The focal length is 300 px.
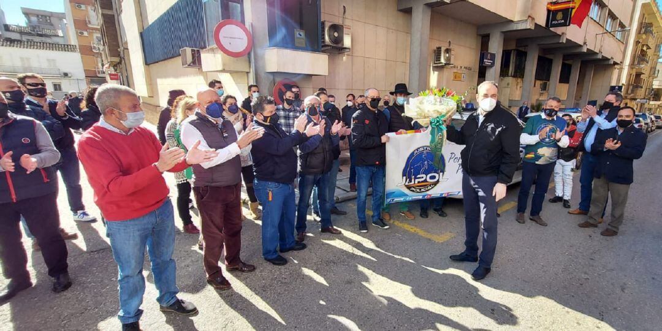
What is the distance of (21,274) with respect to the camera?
309cm

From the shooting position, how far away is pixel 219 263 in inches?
145

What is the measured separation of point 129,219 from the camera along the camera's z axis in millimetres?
2289

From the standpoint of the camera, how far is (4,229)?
2.98 m

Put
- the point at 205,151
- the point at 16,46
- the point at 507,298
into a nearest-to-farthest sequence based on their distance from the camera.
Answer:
the point at 205,151
the point at 507,298
the point at 16,46

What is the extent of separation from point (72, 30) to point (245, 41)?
56241mm

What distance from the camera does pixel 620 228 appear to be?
15.5ft

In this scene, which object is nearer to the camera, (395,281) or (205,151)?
(205,151)

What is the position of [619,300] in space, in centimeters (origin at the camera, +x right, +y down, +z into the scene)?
(286, 134, 300)

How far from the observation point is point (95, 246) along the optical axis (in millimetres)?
4070

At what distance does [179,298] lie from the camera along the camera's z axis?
281 cm

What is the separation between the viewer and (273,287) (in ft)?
10.5

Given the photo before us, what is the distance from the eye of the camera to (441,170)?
504 cm

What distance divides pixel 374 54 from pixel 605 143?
7.83 m

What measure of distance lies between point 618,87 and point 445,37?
65.5ft

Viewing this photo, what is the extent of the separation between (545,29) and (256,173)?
18028mm

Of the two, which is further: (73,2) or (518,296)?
(73,2)

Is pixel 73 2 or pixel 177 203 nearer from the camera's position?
pixel 177 203

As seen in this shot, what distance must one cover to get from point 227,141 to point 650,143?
865 inches

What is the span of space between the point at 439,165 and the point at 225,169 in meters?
3.31

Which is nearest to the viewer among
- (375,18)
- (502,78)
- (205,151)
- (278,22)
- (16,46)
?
(205,151)

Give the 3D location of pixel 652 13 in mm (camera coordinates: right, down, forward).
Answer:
(37614, -17821, 35469)

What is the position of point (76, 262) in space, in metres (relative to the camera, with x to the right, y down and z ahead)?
(-3.07, 1.17, 3.67)
